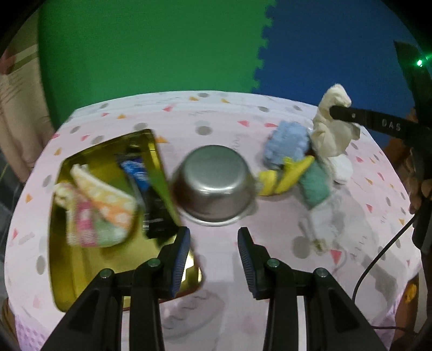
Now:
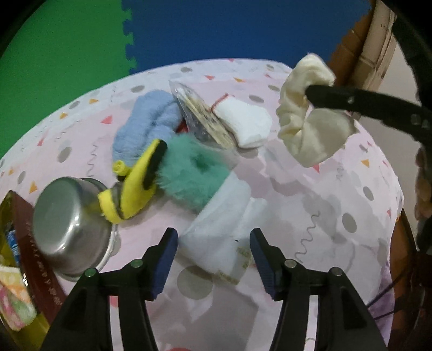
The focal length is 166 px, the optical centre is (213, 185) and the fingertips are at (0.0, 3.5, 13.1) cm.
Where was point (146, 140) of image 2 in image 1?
[293, 152]
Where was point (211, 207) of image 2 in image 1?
[319, 206]
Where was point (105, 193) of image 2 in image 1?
[271, 173]
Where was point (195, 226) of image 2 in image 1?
[310, 213]
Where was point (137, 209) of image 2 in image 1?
[284, 190]
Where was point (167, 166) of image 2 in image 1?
[309, 172]
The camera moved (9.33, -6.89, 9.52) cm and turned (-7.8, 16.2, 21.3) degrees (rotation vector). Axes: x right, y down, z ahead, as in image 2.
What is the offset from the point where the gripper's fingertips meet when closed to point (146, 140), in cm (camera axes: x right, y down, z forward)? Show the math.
Match in image 1: (293, 152)
Lens distortion: too large to triangulate
Depth by eye ≈ 15.6 cm
Right of the camera ≈ -6.9 cm
Down from the camera ≈ -4.7 cm
From the fingertips = (right, down, depth) - fingertips = (-6.9, -4.7, 15.6) - (0.0, 3.5, 13.1) = (-6.9, -8.2, 2.5) cm
Would the fingertips close on that exact spot? no
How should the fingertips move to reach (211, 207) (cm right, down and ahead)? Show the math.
Match in image 1: (319, 206)
Lens distortion: too large to triangulate
Depth by eye ≈ 12.9 cm
Right of the camera = (x - centre x) × depth / focal length = (211 - 213) × 12.9 / 166 = -0.2 cm
Down from the camera = (y - centre y) × depth / focal length = (207 - 185) × 12.9 / 166 = 1.7 cm
From the fingertips = (right, down, depth) - fingertips = (-0.2, 1.7, 12.9) - (0.0, 3.5, 13.1) = (-0.2, -1.8, -0.2) cm
Would the fingertips close on that exact spot? maybe
